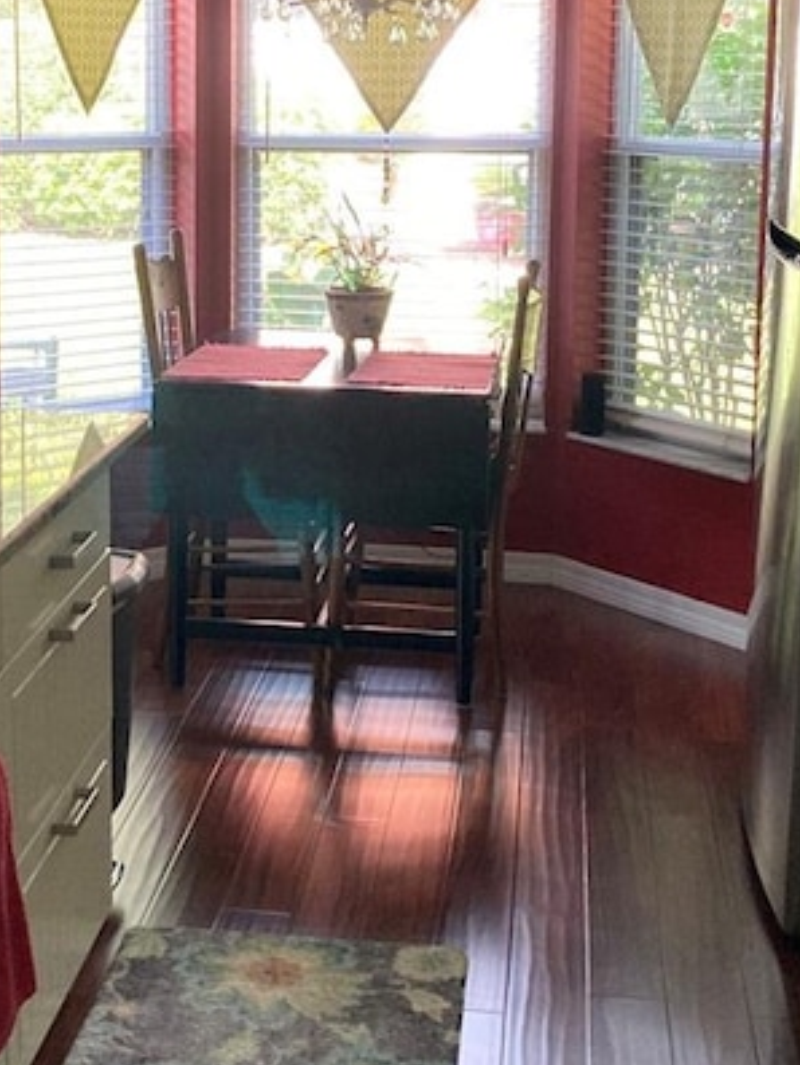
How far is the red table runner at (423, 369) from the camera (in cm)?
455.1
